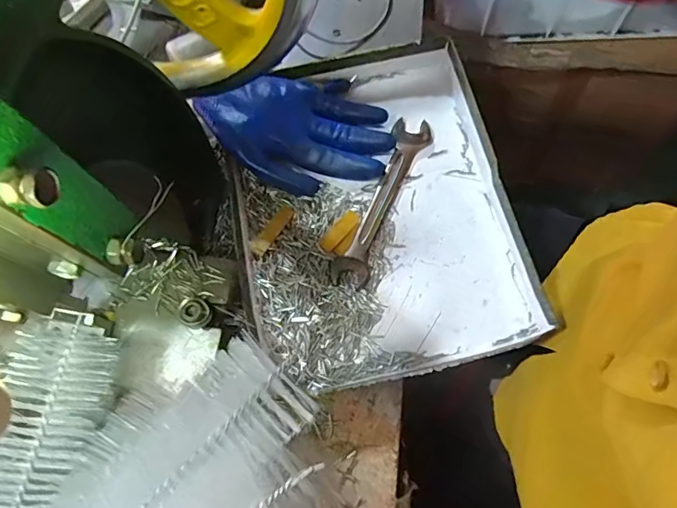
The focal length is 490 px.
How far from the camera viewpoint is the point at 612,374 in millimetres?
264

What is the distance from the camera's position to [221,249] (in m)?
0.44

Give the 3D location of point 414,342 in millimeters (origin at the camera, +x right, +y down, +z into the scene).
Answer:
(64, 74, 407)

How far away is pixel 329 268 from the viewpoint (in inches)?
16.69

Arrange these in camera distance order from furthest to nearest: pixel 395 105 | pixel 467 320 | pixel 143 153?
pixel 395 105 > pixel 467 320 > pixel 143 153

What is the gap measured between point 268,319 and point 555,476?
26.4cm

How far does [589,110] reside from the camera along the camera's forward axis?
954mm

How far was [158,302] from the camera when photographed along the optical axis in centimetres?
36.5

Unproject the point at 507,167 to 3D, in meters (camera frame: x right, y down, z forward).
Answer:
(0.387, -0.197, 1.109)

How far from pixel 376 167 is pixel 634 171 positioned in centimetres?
85.2

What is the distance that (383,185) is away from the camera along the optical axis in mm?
447

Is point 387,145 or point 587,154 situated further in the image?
point 587,154

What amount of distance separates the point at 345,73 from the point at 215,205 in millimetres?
185

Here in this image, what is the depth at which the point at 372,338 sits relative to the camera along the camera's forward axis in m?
0.41

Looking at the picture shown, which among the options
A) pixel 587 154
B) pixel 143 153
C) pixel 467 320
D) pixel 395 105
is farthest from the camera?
pixel 587 154

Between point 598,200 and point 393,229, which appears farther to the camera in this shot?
point 598,200

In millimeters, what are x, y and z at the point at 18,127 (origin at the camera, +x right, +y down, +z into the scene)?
(-116, -46, 180)

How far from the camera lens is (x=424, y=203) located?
1.467ft

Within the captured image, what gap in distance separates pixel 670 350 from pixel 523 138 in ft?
2.97

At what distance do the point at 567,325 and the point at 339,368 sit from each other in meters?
0.19

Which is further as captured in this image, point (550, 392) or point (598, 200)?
point (598, 200)

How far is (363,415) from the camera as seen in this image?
396 millimetres

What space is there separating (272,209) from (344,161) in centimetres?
7.9
